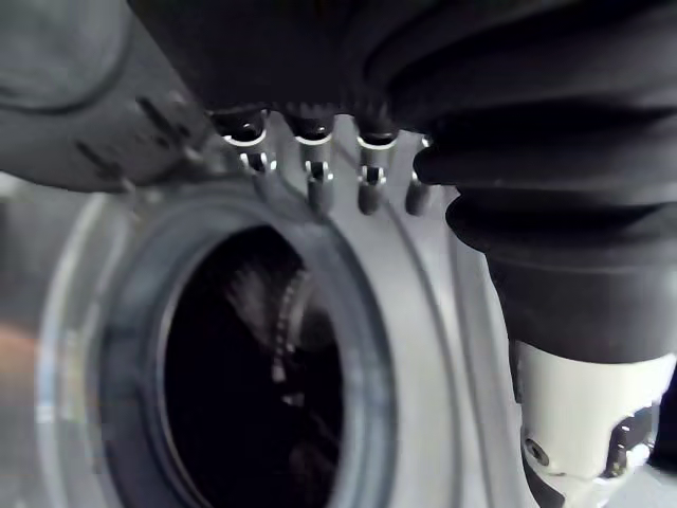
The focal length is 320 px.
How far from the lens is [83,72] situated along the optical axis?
0.229 m

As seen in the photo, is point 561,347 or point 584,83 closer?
point 584,83

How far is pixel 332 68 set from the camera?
0.069m

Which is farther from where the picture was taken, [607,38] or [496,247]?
[496,247]

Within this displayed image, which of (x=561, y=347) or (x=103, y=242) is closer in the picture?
(x=561, y=347)

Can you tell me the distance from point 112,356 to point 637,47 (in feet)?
1.507

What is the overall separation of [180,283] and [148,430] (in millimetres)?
171

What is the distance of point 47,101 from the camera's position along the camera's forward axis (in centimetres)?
24.6

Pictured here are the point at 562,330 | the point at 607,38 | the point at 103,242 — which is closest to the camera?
the point at 607,38

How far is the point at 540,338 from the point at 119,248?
40.9cm

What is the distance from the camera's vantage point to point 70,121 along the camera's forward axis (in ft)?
0.847

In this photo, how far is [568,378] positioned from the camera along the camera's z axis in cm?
6.5

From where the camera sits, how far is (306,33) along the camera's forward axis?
6.0 cm

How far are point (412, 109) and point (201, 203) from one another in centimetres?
28.2

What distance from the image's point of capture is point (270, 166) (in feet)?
0.502

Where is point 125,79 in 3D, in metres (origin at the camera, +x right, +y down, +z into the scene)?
(-0.161, -0.133, 0.232)

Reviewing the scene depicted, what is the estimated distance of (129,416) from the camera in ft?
1.188

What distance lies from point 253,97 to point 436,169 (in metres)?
0.052

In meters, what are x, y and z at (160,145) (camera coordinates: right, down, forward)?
(-0.159, -0.101, 0.273)

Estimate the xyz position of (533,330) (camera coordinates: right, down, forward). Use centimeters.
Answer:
(4.0, 1.4, 6.9)

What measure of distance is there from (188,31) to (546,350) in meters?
0.100

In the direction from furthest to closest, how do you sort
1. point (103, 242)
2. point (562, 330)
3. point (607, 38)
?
1. point (103, 242)
2. point (562, 330)
3. point (607, 38)

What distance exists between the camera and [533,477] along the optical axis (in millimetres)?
96
